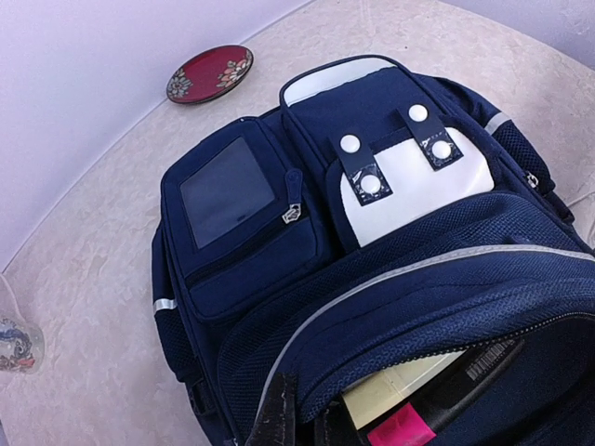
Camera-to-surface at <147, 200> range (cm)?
41.5 centimetres
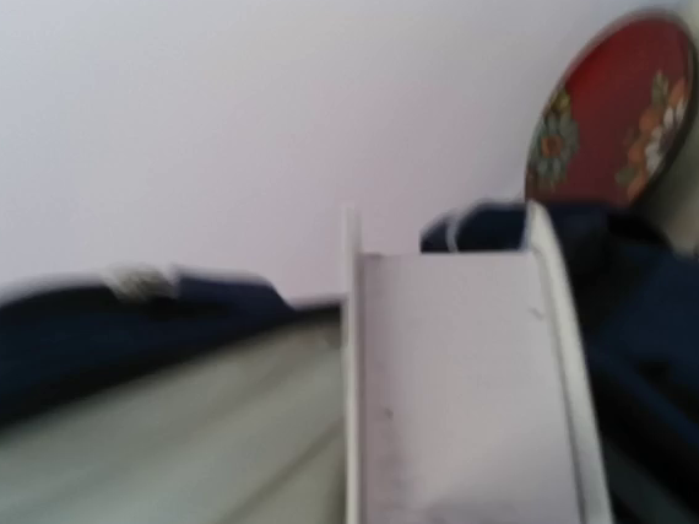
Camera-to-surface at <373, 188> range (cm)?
53.4 centimetres
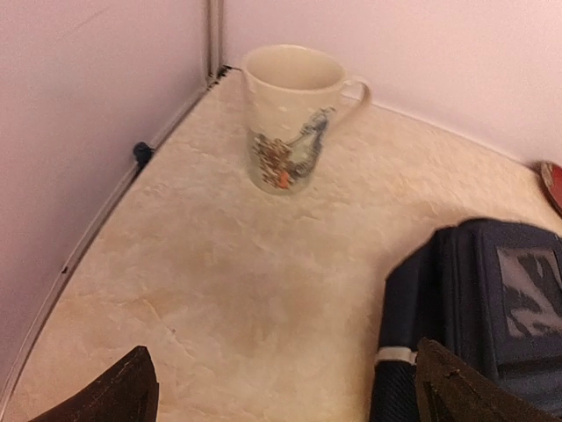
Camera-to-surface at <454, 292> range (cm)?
21.1 centimetres
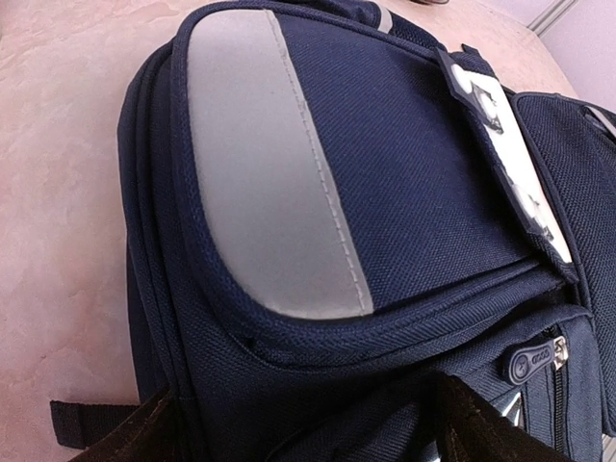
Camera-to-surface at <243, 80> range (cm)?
8.9 centimetres
